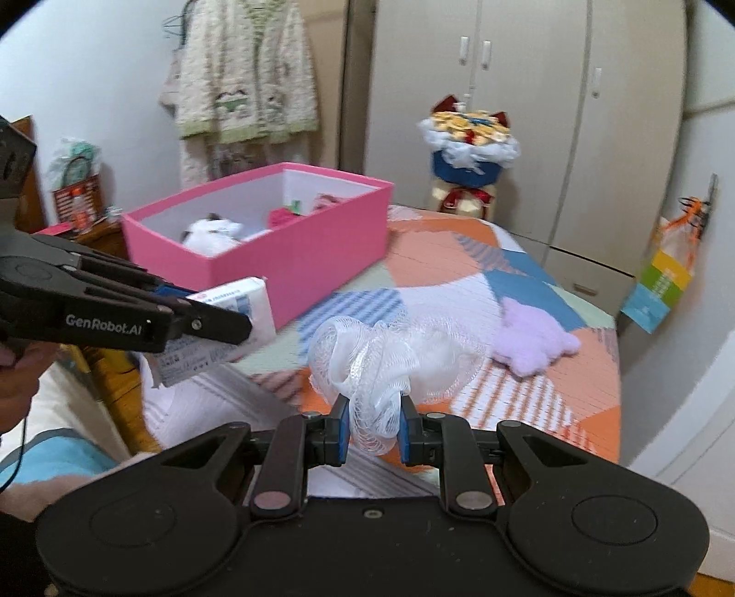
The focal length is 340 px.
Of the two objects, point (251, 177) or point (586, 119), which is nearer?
point (251, 177)

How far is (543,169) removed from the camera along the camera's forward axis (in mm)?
914

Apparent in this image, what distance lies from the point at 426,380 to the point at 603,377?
319 mm

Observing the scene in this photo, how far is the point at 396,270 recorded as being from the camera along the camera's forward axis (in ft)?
1.53

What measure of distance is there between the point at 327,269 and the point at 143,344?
0.899 feet

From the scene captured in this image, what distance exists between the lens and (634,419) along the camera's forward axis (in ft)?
2.16

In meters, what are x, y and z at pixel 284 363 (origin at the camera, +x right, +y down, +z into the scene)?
(-0.081, 0.037, 0.309)

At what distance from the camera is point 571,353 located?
343 millimetres

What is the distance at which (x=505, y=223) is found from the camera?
107.3cm

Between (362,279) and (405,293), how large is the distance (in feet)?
0.20

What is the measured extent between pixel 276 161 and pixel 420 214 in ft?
3.00

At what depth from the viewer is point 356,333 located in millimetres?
134

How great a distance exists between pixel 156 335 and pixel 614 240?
1.24 m

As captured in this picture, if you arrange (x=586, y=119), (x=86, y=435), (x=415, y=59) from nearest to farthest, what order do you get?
(x=86, y=435) → (x=586, y=119) → (x=415, y=59)

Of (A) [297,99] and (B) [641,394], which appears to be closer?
(B) [641,394]

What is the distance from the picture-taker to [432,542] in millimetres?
48

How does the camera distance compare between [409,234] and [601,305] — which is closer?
[409,234]

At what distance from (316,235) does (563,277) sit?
3.434 feet

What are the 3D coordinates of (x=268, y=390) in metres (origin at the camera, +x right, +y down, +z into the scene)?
(-0.088, 0.057, 0.282)

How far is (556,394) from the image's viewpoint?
0.30 m

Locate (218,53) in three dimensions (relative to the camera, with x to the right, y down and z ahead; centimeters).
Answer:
(-50.0, -88.2, 77.0)

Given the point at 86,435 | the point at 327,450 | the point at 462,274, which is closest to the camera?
the point at 327,450

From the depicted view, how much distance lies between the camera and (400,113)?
100.7 cm
